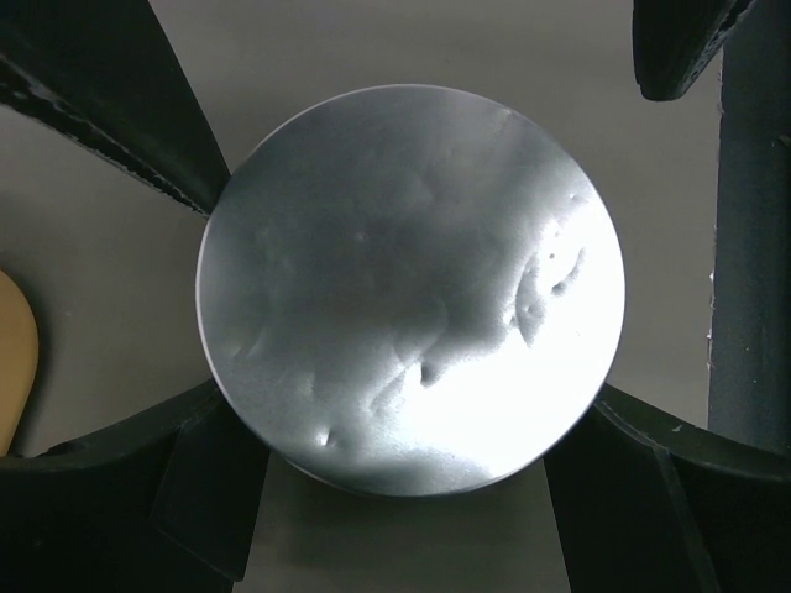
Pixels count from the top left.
Robot, is the silver disc near 408,272 under 5 in from your finger tips? Yes.
